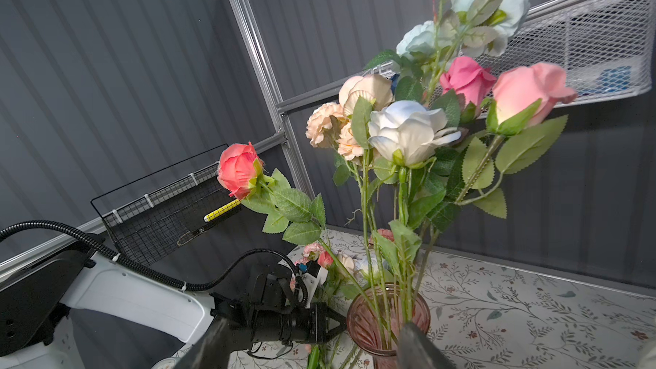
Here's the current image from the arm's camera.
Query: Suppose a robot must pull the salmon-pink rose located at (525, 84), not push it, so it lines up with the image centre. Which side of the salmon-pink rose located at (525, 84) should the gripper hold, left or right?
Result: left
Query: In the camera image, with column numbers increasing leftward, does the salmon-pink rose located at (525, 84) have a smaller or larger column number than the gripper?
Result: smaller
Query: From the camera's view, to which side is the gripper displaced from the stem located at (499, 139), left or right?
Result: left
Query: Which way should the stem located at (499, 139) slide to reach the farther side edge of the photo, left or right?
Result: left
